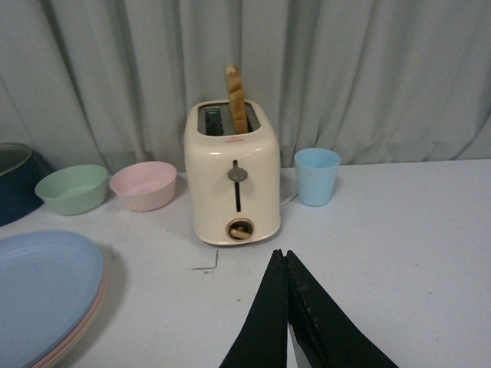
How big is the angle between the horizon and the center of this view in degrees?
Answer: 31
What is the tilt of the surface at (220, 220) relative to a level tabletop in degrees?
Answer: 85
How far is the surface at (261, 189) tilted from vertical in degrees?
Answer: 6
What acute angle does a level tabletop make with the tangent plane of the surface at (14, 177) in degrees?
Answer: 85
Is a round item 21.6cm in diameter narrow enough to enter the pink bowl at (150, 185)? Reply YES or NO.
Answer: NO
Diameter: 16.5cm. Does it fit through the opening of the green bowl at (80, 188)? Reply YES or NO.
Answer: NO
